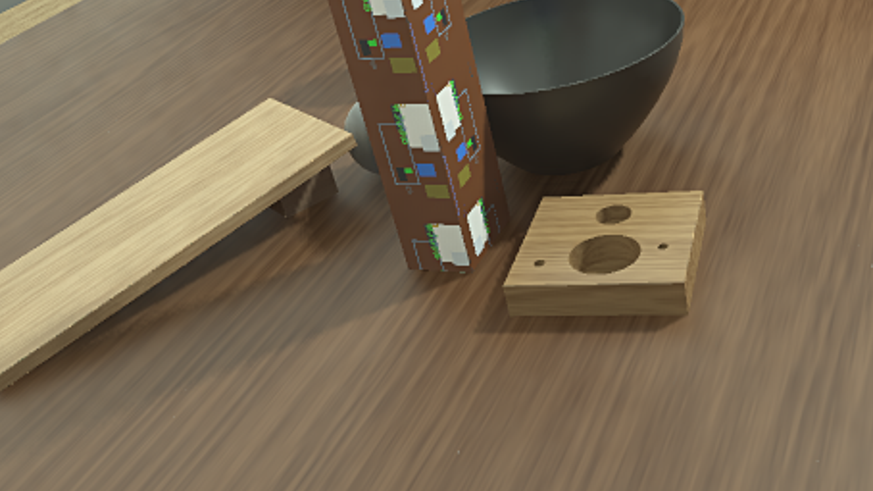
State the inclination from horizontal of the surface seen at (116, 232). 9°
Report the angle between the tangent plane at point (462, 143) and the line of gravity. 0°
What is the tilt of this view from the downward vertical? 61°
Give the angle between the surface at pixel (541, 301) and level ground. 90°
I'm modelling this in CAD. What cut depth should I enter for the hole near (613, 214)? 0.4 inches
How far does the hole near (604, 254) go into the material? 0.7 inches
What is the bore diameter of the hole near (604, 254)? 1.5 inches
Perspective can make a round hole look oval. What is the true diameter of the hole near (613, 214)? 0.8 inches
